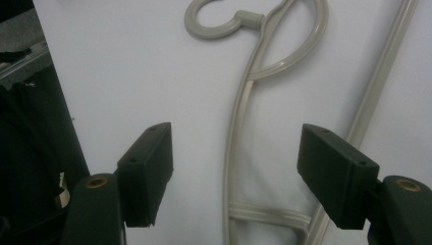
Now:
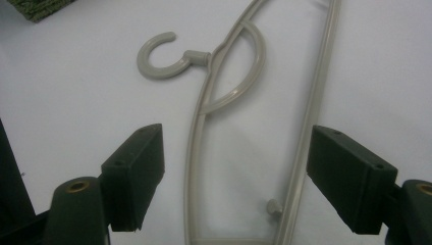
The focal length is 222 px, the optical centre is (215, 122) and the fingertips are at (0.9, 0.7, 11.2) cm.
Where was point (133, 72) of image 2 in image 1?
[180, 29]
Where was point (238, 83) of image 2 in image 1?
[290, 53]
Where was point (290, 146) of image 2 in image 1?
[343, 123]
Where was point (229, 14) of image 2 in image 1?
out of view
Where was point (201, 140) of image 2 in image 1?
[246, 107]
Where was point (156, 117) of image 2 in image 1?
[200, 80]
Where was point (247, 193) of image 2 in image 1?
[287, 166]
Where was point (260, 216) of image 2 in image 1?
[298, 190]
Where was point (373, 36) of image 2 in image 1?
out of view
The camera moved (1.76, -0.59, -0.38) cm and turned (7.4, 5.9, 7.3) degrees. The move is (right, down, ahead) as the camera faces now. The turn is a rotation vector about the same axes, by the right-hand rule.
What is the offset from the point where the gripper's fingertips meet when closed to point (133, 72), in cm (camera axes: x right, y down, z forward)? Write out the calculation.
In image 1: (180, 29)
Lens distortion: small
With the camera's turn undone = (180, 29) rotated by (-7.4, -5.9, -7.3) degrees = (149, 66)
Disparity in x = 149 - 133 = 16 px
Pixels from centre = 149 - 215 = -66 px
Depth = (focal length * move right - pixels from centre * move ahead) / disparity = (222 * 1.76 - (-66) * (-0.38)) / 16 = (390.72 - 25.08) / 16 = 365.64 / 16 = 22.9 cm
Right of the camera = (x - centre x) * depth / focal length = (133 - 215) * 22.9 / 222 = -8.5 cm
Down from the camera = (y - centre y) * depth / focal length = (72 - 122) * 22.9 / 222 = -5.2 cm
Offset = (right, down, depth) - fingertips = (-8.5, -5.2, 22.9) - (0.9, 0.7, 11.2) = (-9.4, -5.9, 11.7) cm
Between the fingers? no
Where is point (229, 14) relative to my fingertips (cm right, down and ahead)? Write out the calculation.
In image 1: out of view, so can't triangulate
Depth ≈ 25.4 cm
Right of the camera = (x - centre x) * depth / focal length = (229 - 215) * 25.4 / 222 = 1.6 cm
Down from the camera = (y - centre y) * depth / focal length = (14 - 122) * 25.4 / 222 = -12.4 cm
Offset = (right, down, depth) - fingertips = (1.6, -12.4, 25.4) - (0.9, 0.7, 11.2) = (0.7, -13.1, 14.2) cm
Between the fingers? no
